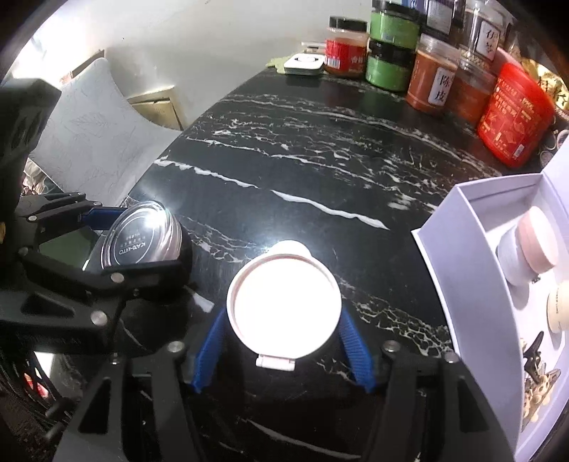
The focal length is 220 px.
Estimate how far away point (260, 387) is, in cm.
11.0
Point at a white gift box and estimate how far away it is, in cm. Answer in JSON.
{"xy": [467, 249], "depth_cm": 9.2}
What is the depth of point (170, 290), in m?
0.14
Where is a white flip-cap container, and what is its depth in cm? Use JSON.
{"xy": [283, 299], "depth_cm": 11.2}
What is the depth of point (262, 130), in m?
0.21
